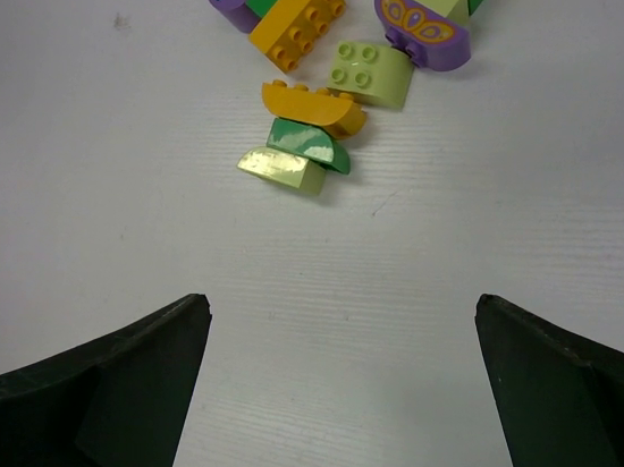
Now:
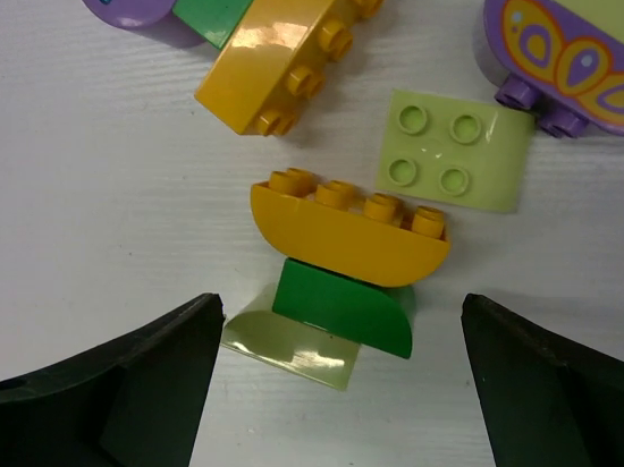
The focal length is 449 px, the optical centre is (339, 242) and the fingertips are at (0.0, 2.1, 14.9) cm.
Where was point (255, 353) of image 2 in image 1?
[253, 169]
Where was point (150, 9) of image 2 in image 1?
[236, 2]
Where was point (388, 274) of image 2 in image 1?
[323, 119]
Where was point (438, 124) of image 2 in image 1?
[355, 51]
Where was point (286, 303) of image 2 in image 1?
[273, 140]
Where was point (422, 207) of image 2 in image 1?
[346, 92]
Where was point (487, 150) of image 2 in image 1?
[379, 64]
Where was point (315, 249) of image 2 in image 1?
[290, 110]
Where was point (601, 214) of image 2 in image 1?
[448, 112]
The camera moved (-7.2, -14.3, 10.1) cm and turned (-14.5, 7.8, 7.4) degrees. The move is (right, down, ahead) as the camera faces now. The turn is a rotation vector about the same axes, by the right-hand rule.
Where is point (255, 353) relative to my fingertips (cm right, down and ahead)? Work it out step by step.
Same point in image 1: (253, 169)
Lens distortion: small
Without the rotation = (253, 169) rotated by (14.5, -7.8, -7.4) degrees = (160, 57)
Shift in y = 57 - 353 = -296 px
Pixels from centre = 57 - 242 = -185 px
Depth = (focal length * move down - pixels from centre * move ahead) / shift = (449 * (-14.3) - (-185) * 10.1) / (-296) = (-6420.7 - (-1868.5)) / (-296) = -4552.2 / (-296) = 15.4 cm
Right of the camera = (x - centre x) * depth / focal length = (255 - 339) * 15.4 / 449 = -2.9 cm
Down from the camera = (y - centre y) * depth / focal length = (353 - 242) * 15.4 / 449 = 3.8 cm
From the fingertips = (right, down, depth) - fingertips = (-2.9, 3.8, 15.4) - (0.0, 2.1, 14.9) = (-2.9, 1.7, 0.5) cm
Between the fingers? maybe
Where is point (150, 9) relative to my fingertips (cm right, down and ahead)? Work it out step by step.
Same point in image 1: (236, 2)
Lens distortion: small
Without the rotation = (236, 2) rotated by (14.5, -7.8, -7.4) degrees = (94, -165)
Shift in y = -165 - 9 = -174 px
Pixels from centre = -165 - 242 = -407 px
Depth = (focal length * move down - pixels from centre * move ahead) / shift = (449 * (-14.3) - (-407) * 10.1) / (-174) = (-6420.7 - (-4110.7)) / (-174) = -2310 / (-174) = 13.3 cm
Right of the camera = (x - centre x) * depth / focal length = (150 - 339) * 13.3 / 449 = -5.6 cm
Down from the camera = (y - centre y) * depth / focal length = (9 - 242) * 13.3 / 449 = -6.9 cm
From the fingertips = (right, down, depth) - fingertips = (-5.6, -6.9, 13.3) - (0.0, 2.1, 14.9) = (-5.6, -9.0, -1.6) cm
Between the fingers? no
